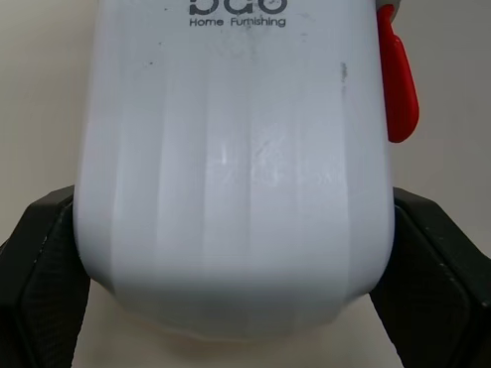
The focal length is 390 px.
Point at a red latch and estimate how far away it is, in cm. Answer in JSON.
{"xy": [397, 77], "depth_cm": 8.2}
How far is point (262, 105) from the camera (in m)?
0.07
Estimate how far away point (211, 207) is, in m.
0.07
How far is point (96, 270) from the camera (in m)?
0.07
